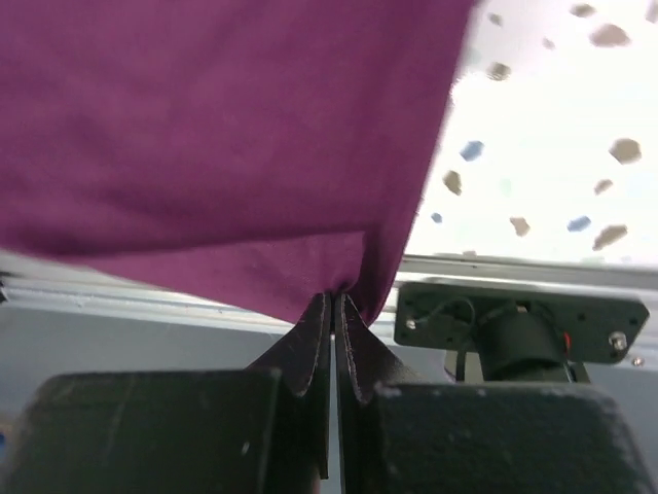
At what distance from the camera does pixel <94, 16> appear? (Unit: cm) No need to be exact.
approx. 24 centimeters
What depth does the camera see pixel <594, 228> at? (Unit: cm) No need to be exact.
approx. 29 centimeters
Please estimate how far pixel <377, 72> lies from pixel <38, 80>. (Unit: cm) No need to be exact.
approx. 23 centimeters
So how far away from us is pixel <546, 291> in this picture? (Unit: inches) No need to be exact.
approx. 13 inches
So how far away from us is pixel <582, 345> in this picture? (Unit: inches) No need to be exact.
approx. 14 inches
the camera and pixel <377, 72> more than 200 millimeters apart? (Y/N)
Y
